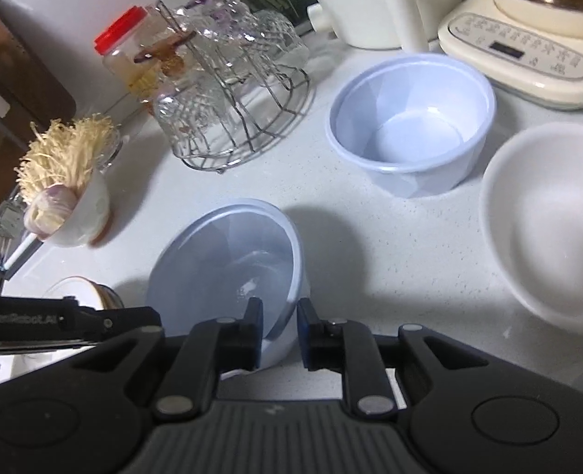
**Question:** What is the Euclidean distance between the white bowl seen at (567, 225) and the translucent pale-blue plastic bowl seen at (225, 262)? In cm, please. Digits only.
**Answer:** 21.8

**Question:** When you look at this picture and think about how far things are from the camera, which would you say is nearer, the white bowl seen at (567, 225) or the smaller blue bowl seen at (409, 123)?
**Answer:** white bowl

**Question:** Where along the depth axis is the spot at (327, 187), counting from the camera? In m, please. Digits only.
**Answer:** 0.258

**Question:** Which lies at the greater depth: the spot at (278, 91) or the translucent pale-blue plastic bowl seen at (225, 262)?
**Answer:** spot at (278, 91)

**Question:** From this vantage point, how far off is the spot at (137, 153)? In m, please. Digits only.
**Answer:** 0.447

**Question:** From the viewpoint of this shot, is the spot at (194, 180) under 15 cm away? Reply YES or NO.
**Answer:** NO.

